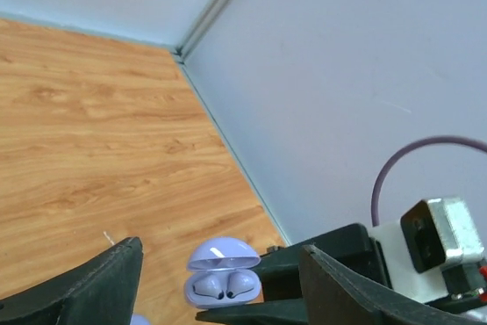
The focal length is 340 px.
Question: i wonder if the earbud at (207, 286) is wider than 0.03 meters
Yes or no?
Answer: No

